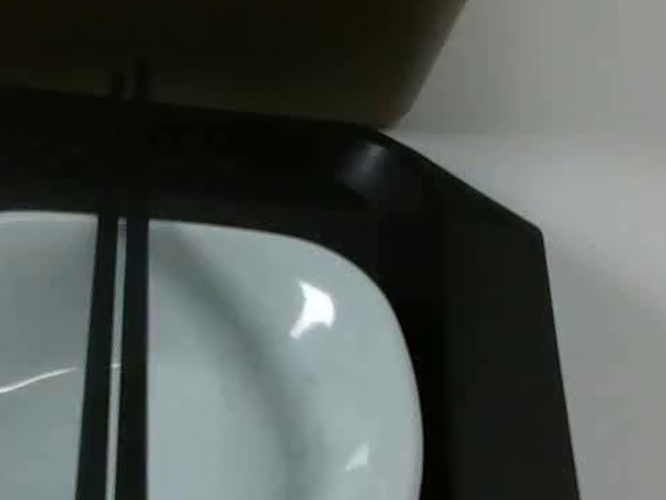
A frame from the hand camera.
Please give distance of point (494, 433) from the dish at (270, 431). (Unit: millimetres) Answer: 50
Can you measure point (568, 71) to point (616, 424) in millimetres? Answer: 185
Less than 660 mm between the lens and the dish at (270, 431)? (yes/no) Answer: Yes.
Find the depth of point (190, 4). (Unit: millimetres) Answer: 387
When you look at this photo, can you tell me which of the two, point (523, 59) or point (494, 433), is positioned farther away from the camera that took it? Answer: point (523, 59)
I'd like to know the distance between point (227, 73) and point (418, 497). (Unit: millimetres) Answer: 199
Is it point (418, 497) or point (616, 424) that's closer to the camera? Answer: point (418, 497)
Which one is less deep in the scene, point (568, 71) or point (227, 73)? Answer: point (227, 73)
